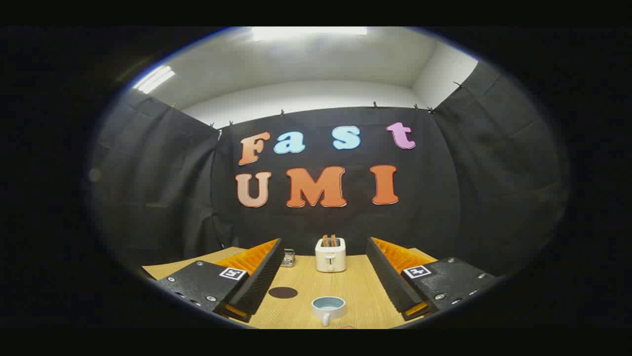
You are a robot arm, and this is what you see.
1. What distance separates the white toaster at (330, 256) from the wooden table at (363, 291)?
I'd say 21.7 cm.
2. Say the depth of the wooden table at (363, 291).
Depth: 44.3 cm.
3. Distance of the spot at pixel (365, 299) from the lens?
Close to 38.3 cm.
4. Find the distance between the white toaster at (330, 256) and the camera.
59.5 cm or so.
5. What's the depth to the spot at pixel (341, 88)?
The depth is 132.4 cm.
